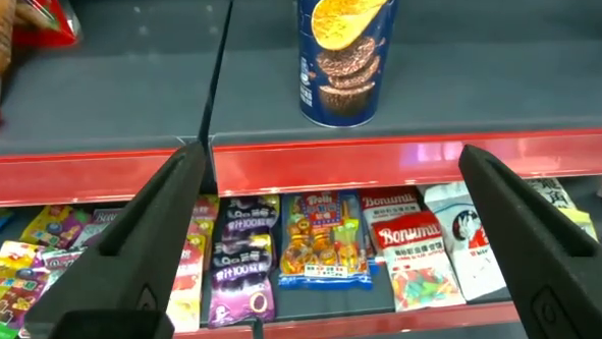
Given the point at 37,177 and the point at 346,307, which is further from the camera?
the point at 346,307

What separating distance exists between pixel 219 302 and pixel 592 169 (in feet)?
1.751

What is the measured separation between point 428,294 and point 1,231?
2.711 ft

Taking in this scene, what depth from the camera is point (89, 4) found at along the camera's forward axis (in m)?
0.455

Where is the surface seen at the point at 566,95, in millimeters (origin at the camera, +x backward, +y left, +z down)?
(-289, -234, -65)

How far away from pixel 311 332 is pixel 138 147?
455 millimetres

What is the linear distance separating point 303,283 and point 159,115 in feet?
1.335

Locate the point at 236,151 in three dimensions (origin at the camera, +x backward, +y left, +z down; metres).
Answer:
(-0.252, 0.048, -0.013)

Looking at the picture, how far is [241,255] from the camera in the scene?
628 millimetres

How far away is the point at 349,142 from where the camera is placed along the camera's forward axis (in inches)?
10.01

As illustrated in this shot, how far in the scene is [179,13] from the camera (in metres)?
0.432

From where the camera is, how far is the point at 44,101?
299mm

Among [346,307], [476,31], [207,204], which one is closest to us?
[476,31]

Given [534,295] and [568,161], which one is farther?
[568,161]

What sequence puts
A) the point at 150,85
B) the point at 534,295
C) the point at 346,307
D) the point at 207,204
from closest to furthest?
the point at 534,295 < the point at 150,85 < the point at 346,307 < the point at 207,204

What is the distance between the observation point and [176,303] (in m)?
0.567

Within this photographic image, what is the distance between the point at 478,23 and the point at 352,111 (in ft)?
0.864

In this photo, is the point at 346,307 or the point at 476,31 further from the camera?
the point at 346,307

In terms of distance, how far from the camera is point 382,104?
0.922ft

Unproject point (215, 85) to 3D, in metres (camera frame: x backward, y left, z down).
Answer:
(-0.321, 0.081, -0.080)

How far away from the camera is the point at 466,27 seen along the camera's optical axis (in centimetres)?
39.0

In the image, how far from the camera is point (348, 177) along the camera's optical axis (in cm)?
26.3

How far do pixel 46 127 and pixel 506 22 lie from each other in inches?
19.35
